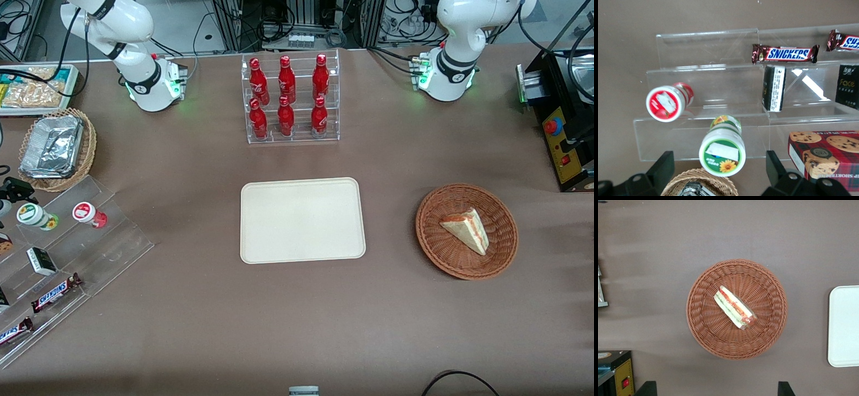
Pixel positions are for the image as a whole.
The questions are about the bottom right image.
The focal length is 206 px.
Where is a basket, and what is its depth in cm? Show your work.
Position in the image: (702, 326)
Edges: (700, 345), (772, 274)
Size in the image = sqrt((772 - 700)**2 + (345 - 274)**2) = 101 px
Actual size ~ 27.7 cm
Depth = focal length * actual size / size in the image = 206 * 27.7 / 101 = 56.5 cm
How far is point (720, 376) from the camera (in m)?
0.653
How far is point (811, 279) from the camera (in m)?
0.612
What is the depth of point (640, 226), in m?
0.577
